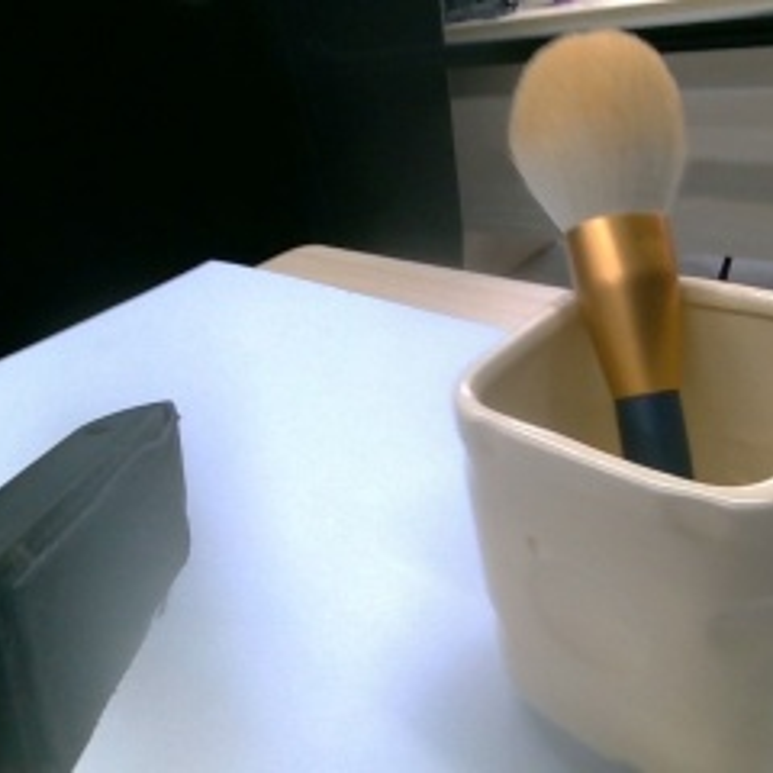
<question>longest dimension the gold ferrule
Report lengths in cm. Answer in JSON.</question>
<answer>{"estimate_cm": 4.4}</answer>
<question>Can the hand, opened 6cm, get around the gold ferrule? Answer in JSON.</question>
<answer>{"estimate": true}</answer>
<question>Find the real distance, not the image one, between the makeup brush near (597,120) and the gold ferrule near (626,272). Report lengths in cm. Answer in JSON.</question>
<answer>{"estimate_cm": 3.7}</answer>
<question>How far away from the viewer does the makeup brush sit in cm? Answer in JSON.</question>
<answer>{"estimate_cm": 16.6}</answer>
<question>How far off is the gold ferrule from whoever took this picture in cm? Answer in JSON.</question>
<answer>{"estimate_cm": 17.3}</answer>
